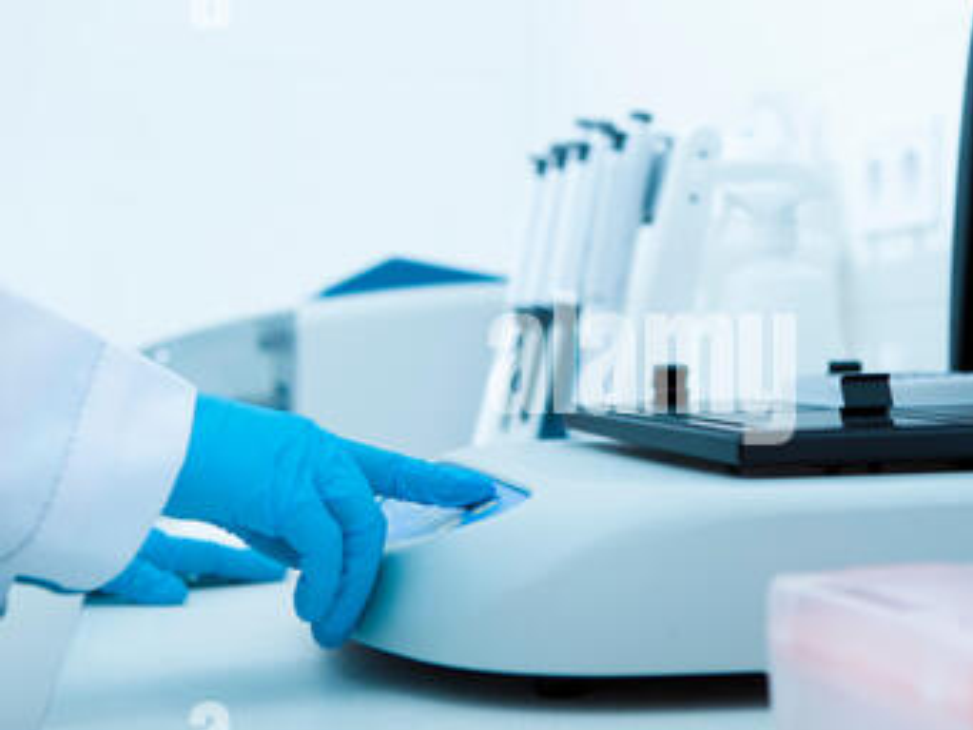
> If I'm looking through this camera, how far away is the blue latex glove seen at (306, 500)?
Approximately 86.0 cm.
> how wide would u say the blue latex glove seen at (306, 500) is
Approximately 8.1 cm.
